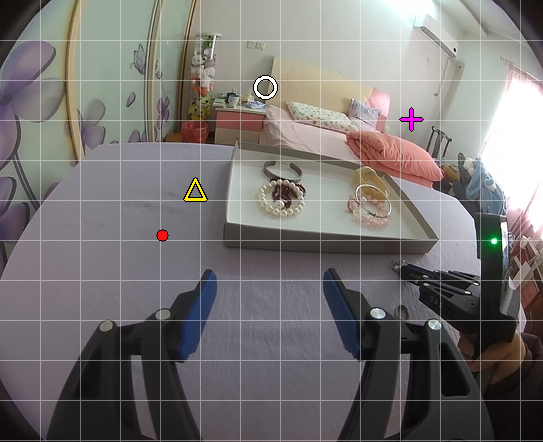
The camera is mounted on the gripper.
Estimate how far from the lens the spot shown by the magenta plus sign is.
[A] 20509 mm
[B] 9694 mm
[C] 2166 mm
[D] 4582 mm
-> [C] 2166 mm
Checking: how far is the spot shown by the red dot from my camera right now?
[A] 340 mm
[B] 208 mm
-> [B] 208 mm
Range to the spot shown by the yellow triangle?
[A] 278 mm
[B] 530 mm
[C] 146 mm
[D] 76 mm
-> [A] 278 mm
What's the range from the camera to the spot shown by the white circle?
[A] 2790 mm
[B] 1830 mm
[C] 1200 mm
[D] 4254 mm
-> [B] 1830 mm
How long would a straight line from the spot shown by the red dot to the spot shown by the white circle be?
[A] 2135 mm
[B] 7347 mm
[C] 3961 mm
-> [A] 2135 mm
